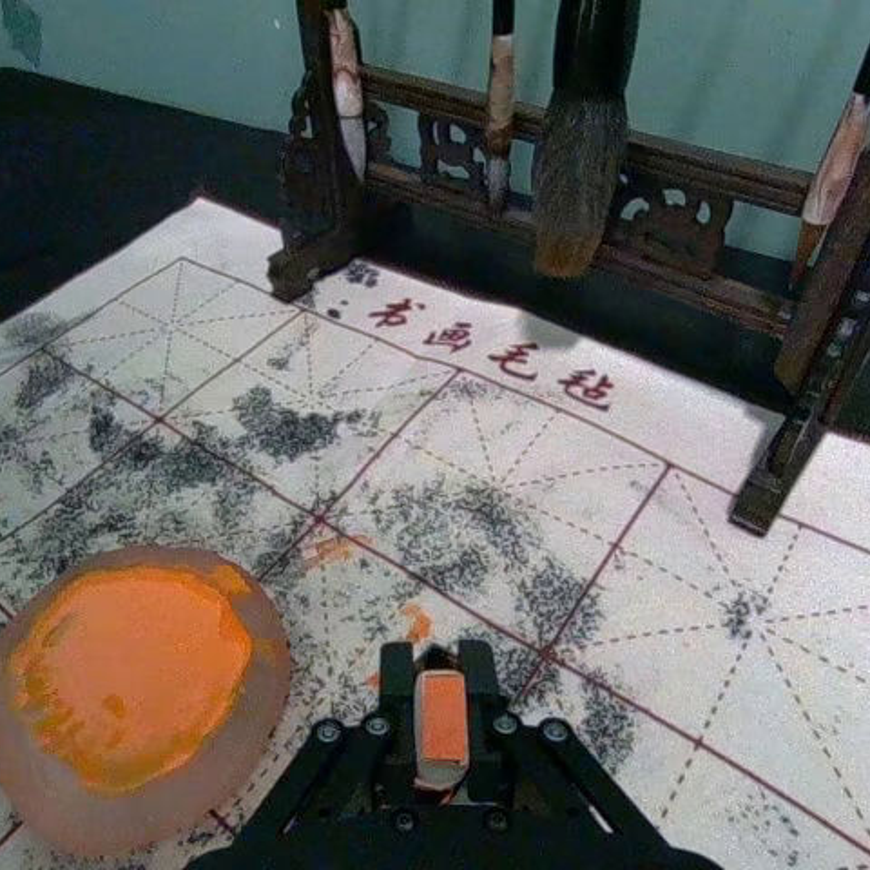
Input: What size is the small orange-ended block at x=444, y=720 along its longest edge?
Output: Probably 2.3cm.
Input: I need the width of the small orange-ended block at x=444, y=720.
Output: That'd be about 1.0cm.
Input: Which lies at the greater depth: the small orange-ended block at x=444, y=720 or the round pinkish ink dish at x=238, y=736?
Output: Looks like the round pinkish ink dish.
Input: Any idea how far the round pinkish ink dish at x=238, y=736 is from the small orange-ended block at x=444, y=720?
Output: I get 9.4cm.
